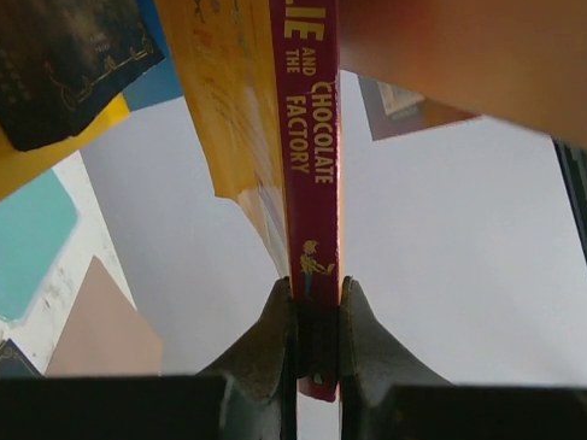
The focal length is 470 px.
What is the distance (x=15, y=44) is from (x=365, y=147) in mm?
872

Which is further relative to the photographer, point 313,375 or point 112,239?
point 112,239

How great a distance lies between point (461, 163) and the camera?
0.989 meters

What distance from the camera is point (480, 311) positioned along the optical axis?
3.333ft

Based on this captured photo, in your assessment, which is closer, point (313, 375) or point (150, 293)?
point (313, 375)

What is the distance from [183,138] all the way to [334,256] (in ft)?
2.998

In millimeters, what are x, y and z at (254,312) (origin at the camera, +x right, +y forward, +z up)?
(-81, 1006, -197)

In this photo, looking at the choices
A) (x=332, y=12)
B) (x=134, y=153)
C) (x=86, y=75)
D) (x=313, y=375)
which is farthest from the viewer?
(x=134, y=153)

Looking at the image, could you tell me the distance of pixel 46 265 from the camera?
676mm

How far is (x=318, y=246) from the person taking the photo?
10.8cm

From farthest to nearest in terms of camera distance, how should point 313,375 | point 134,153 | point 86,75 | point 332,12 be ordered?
point 134,153
point 86,75
point 313,375
point 332,12

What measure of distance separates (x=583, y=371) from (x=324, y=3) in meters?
1.222

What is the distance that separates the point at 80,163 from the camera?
35.23 inches

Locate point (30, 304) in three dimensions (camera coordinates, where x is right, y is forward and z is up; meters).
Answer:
(-0.329, 0.611, -0.106)

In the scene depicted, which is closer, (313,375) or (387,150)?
(313,375)

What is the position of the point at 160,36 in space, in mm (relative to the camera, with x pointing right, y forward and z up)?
(-79, 289, 110)

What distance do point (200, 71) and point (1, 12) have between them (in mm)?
59

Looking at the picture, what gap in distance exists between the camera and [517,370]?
1.029 metres

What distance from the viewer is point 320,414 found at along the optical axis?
1019mm

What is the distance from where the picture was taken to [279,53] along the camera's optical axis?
8.7cm

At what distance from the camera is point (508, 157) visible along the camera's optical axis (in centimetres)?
99.0

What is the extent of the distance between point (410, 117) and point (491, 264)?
93.4 cm

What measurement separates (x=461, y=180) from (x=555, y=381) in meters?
0.519
